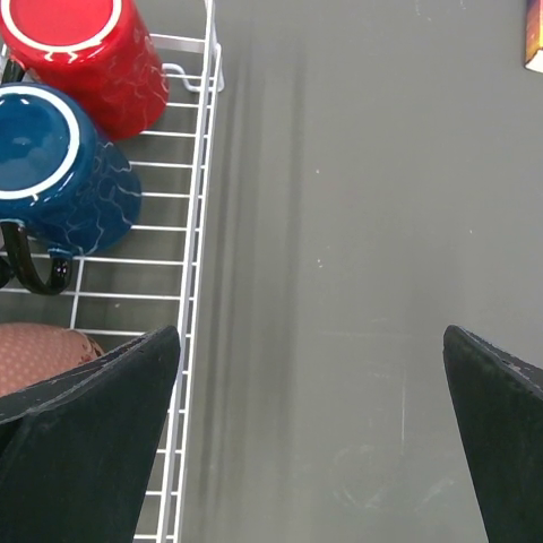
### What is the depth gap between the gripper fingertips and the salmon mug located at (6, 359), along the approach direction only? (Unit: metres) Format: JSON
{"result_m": 0.027}

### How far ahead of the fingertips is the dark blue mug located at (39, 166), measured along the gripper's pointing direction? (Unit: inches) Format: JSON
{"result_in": 4.9}

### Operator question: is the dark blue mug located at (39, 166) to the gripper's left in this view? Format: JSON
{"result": true}

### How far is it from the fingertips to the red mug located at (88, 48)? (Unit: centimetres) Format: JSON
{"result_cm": 23.9}

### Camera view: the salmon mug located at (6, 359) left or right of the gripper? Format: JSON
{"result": "left"}

